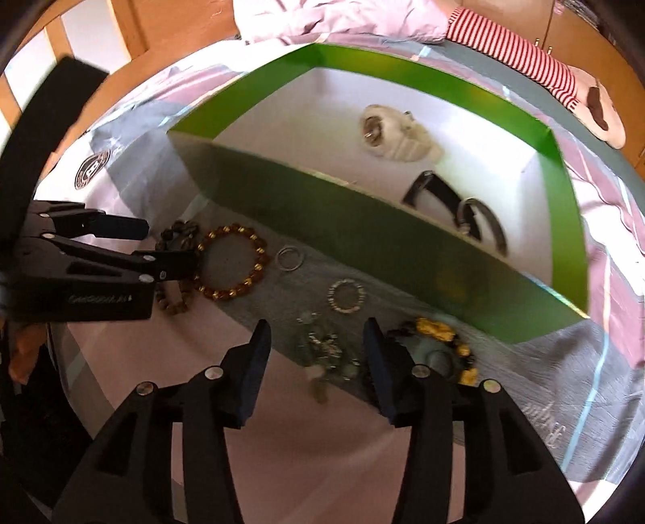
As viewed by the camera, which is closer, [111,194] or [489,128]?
[489,128]

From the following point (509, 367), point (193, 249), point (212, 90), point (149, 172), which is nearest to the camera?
point (509, 367)

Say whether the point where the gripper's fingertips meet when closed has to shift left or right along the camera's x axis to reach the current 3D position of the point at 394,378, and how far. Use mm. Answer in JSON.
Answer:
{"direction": "right", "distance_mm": 25}

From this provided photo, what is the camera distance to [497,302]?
0.101m

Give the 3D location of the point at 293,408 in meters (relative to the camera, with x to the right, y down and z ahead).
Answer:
(-0.014, 0.082, 0.123)

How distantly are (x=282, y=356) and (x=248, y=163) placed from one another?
108 millimetres

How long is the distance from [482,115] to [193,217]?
28.9 cm

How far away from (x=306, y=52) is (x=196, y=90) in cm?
21.9

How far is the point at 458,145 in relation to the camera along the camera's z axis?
20.9cm

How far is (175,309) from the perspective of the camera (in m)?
0.147

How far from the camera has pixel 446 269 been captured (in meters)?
0.104

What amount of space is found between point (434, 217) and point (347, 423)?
0.501 ft

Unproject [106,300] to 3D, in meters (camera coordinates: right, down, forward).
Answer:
(-0.085, 0.015, 0.072)

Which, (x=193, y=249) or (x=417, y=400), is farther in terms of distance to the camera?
(x=193, y=249)

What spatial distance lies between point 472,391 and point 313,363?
0.295 feet

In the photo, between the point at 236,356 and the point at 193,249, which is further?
the point at 193,249

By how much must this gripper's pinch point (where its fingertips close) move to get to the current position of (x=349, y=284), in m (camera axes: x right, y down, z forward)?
(0.018, -0.023, 0.023)

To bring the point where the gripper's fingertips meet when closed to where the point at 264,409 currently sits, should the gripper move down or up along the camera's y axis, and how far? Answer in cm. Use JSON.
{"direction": "down", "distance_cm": 4.8}

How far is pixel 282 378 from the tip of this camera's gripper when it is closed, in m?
0.037

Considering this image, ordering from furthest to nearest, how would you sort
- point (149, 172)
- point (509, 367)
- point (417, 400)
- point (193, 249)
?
1. point (149, 172)
2. point (193, 249)
3. point (509, 367)
4. point (417, 400)

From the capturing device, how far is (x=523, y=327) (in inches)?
4.03

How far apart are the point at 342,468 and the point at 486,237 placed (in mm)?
190

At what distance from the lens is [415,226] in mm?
93

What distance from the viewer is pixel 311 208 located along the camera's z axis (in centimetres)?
12.3

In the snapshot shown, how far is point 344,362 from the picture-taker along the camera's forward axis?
0.133 meters

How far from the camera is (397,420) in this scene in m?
0.062

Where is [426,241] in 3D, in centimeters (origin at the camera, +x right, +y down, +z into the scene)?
(4.5, -0.9, 9.7)
